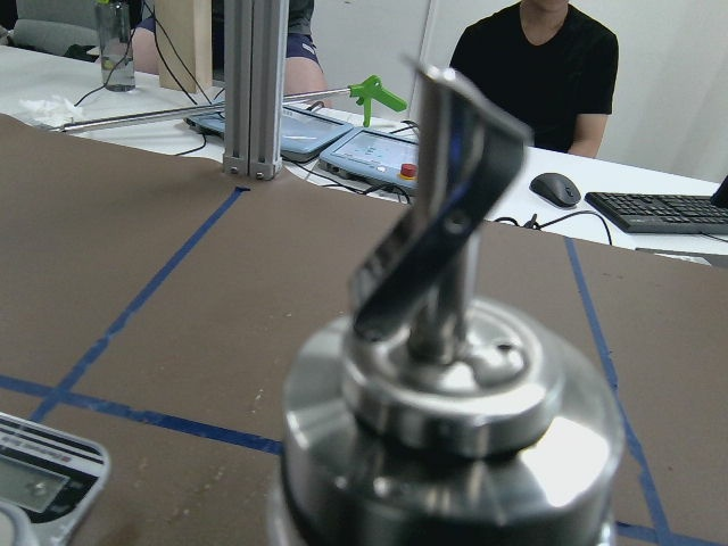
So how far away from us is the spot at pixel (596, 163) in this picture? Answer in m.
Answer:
1.239 metres.
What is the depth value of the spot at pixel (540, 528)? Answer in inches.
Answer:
5.6 inches.
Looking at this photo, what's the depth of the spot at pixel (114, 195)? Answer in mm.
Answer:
577 millimetres.
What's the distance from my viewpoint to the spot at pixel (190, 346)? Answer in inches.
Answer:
15.7 inches.
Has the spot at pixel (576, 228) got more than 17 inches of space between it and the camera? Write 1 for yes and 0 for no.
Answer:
1
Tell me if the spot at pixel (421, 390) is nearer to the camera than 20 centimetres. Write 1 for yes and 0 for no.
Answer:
1
